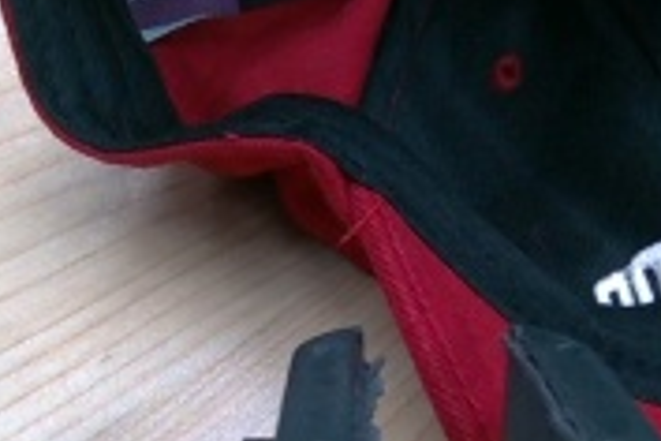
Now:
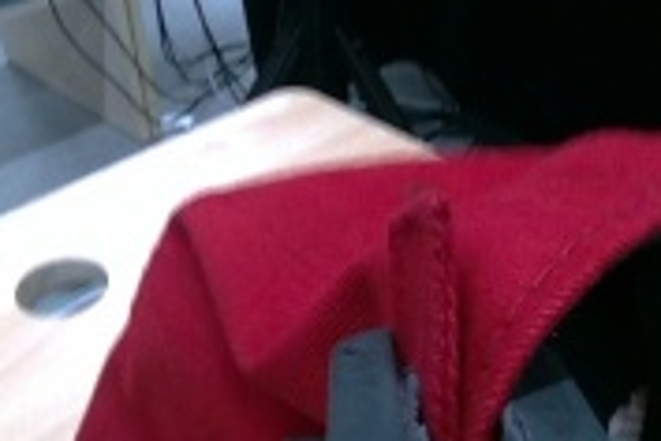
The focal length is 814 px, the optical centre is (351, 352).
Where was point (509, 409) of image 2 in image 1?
on the gripper
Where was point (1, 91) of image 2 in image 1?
out of view
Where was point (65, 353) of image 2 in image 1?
out of view
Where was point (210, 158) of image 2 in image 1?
out of view
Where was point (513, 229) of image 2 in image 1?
moved
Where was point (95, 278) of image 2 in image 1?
out of view
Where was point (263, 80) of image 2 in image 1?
out of view
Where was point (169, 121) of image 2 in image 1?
out of view
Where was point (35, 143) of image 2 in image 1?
out of view
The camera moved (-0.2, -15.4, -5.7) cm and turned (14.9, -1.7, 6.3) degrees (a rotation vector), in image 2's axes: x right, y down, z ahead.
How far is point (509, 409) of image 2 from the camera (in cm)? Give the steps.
In image 1: it moves with the camera, so can't triangulate
Depth ≈ 8.6 cm
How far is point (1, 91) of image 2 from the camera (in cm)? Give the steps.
In image 1: out of view, so can't triangulate
Depth ≈ 176.6 cm
